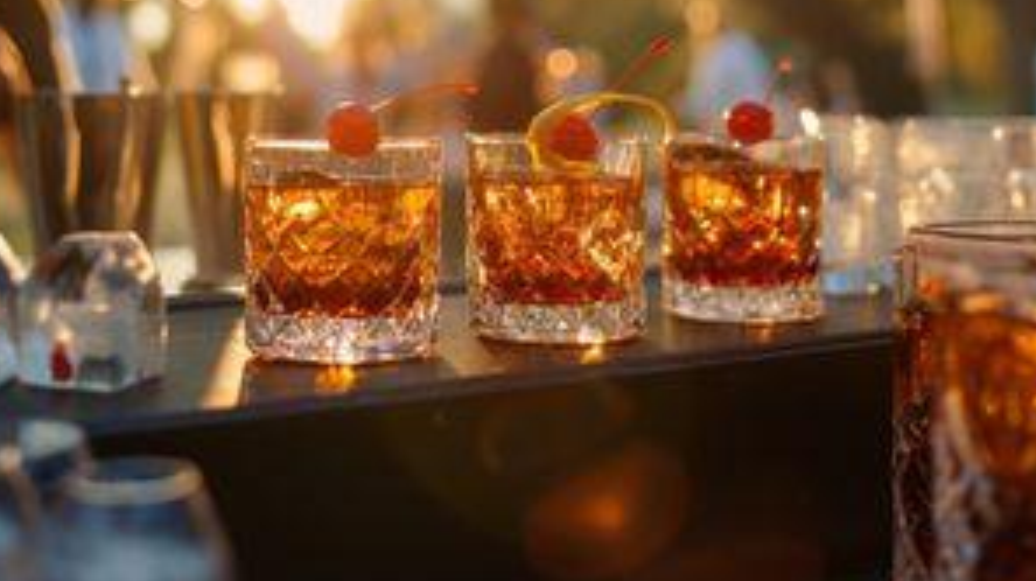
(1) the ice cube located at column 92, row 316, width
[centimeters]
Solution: approx. 5.4 centimeters
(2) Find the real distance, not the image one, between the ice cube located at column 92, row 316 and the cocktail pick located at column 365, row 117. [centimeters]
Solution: approx. 15.6 centimeters
